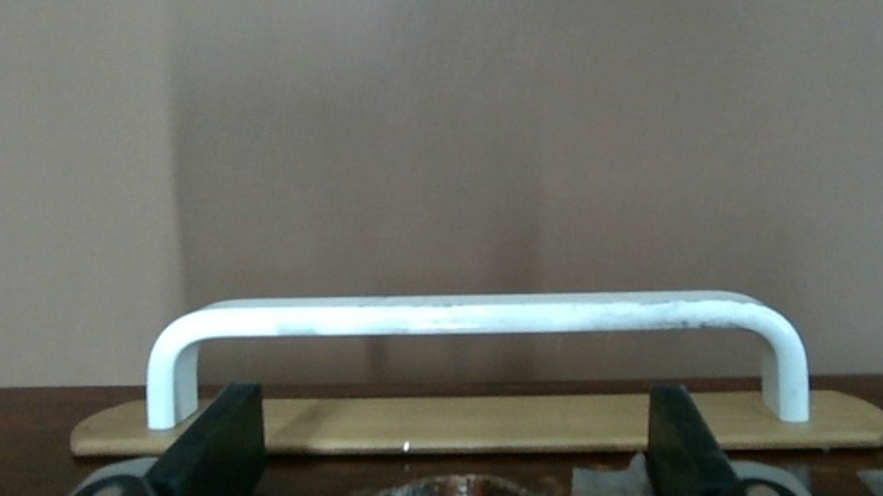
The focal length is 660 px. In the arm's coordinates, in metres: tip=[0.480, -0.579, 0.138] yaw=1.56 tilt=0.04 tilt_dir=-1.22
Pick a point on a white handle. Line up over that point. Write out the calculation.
White handle: pixel (581, 310)
Spot straight below the gripper: (456, 420)
Error right in the picture ≈ 0.032 m
Error up in the picture ≈ 0.025 m
Picture right, in the arm's axes = (cos(yaw), sin(yaw)) = (cos(1.56), sin(1.56)) = (0.011, 1.000)
Picture up, in the arm's axes = (-sin(yaw), cos(yaw)) = (-1.000, 0.011)
Move = error right × picture right + error up × picture up = 0.032 × (0.011, 1.000) + 0.025 × (-1.000, 0.011) = (-0.025, 0.032) m
New position = tip + move = (0.480, -0.579) + (-0.025, 0.032) = (0.455, -0.547) m
Length of the move = √((-0.025)² + 0.032²) = 0.041 m
Already lined up (within 0.02 m)? 0.041 ≥ 0.02, so no
